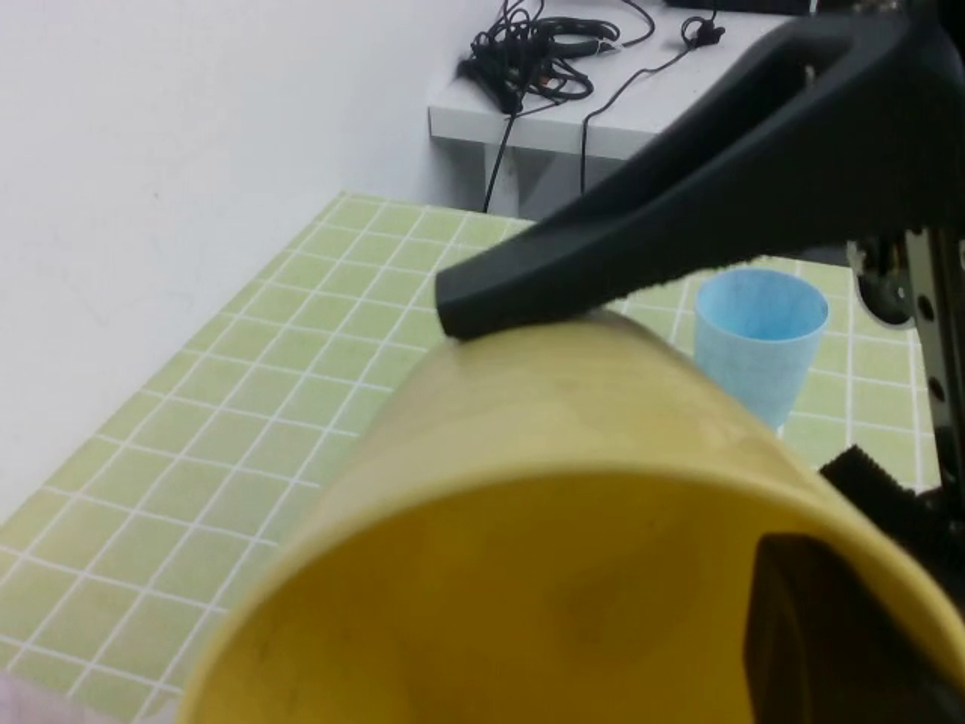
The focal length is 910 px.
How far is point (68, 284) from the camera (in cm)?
57.6
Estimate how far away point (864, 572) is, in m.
0.100
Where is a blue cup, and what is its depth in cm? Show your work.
Position in the image: (762, 317)
Edges: (697, 317), (810, 364)
Size in pixels = sqrt((810 - 697)^2 + (364 - 317)^2) = 122 px
Real size: about 7.4 cm
Distance = focal length * real size / size in pixels = 910 * 7.4 / 122 = 55.2 cm
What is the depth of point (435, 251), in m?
0.813
